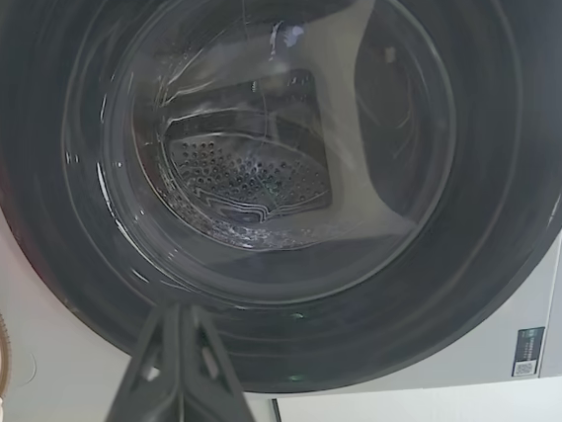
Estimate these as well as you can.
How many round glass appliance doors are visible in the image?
One door

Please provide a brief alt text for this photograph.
Close view of a front-loading washing machine

how far away is point [443, 8] from the door at [31, 132]
In metres, please.
~0.317m

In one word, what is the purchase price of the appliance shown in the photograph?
Unknown

